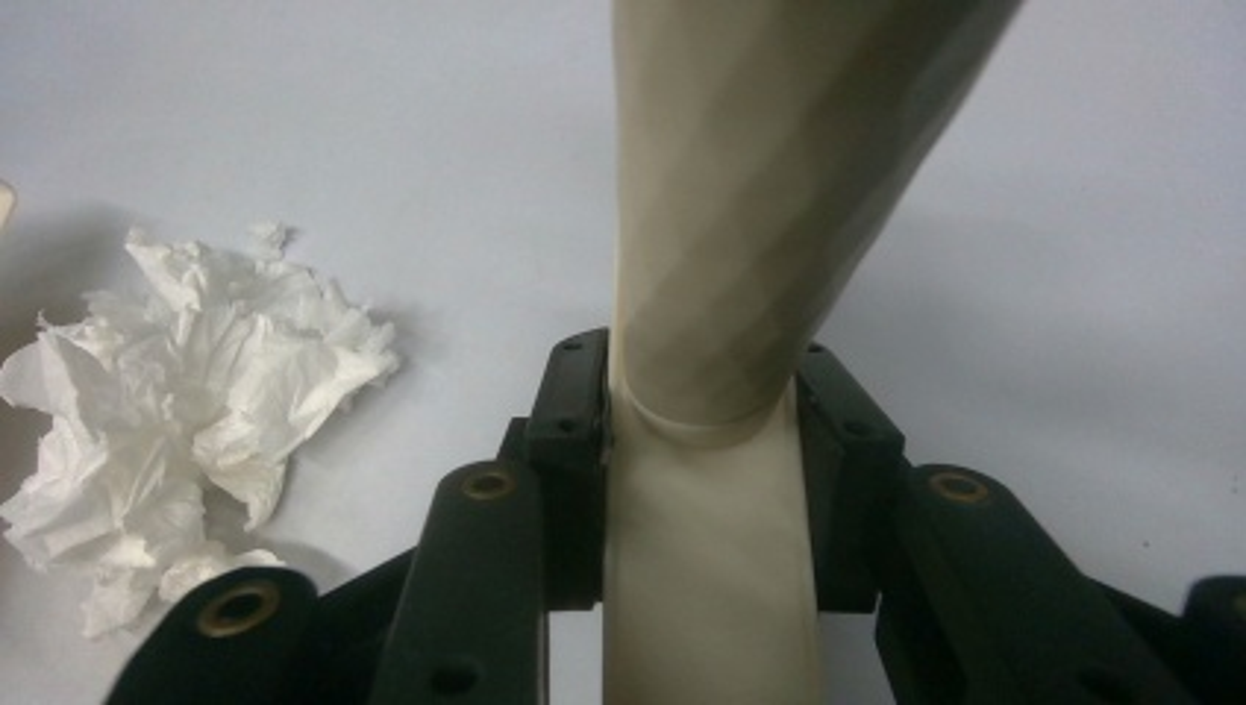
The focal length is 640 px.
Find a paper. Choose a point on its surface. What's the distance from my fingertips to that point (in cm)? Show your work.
Where the fingertips would meet: at (672, 389), depth ≈ 11.2 cm
Paper: at (189, 427), depth ≈ 18.6 cm
Ahead = object depth − fingertip depth = 18.6 − 11.2 = 7.4 cm
Right of the fingertips ≈ -13.6 cm
Down from the fingertips ≈ 1.6 cm
Straight-line distance = √(ahead² + right² + down²) = √(7.4² + (-13.6)² + 1.6²) = 15.6 cm
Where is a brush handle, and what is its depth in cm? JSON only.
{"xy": [721, 365], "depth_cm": 7.0}
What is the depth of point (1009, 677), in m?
0.048
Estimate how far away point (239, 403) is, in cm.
19.1
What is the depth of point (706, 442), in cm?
8.5
